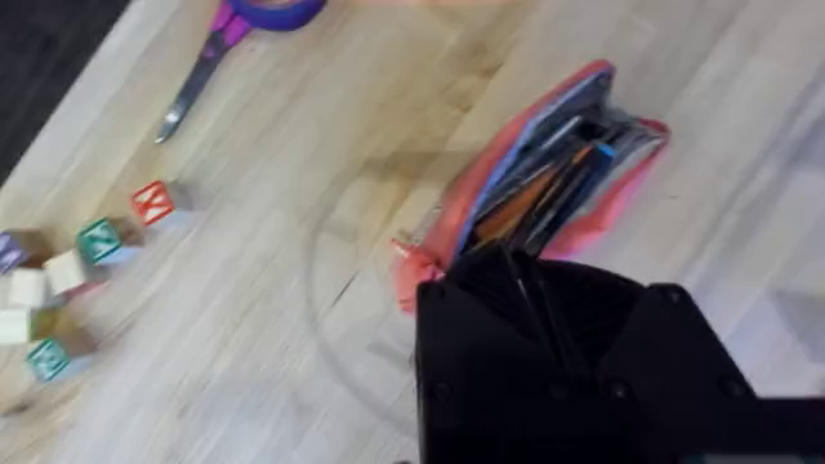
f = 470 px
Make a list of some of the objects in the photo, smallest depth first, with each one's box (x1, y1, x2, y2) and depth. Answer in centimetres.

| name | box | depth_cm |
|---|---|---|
| pink pencil case | [393, 61, 670, 312] | 31.1 |
| wooden letter block | [131, 180, 188, 228] | 38.9 |
| wooden letter block | [77, 218, 139, 266] | 39.1 |
| wooden letter block | [44, 249, 95, 295] | 39.2 |
| wooden letter block | [8, 268, 61, 309] | 39.4 |
| wooden letter block | [27, 314, 95, 383] | 39.4 |

